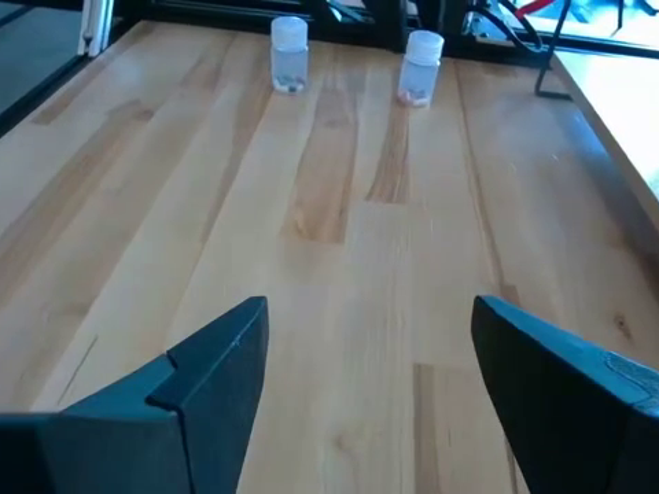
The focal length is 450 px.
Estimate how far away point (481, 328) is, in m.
0.102
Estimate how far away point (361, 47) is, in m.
0.522
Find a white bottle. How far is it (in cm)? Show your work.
Location: (419, 70)
Endpoints: (412, 104), (428, 32)
Size in the image = sqrt((428 - 412)**2 + (104 - 32)**2) = 74 px
True size ~ 6.4 cm
Distance from the camera = focal length * true size / size in the image = 450 * 6.4 / 74 = 38.9 cm
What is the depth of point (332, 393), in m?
0.220
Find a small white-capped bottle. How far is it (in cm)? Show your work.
Location: (288, 26)
Endpoints: (271, 54), (306, 54)
Size in the image = 306 - 271 = 35 px
True size ~ 3.3 cm
Distance from the camera = focal length * true size / size in the image = 450 * 3.3 / 35 = 42.4 cm
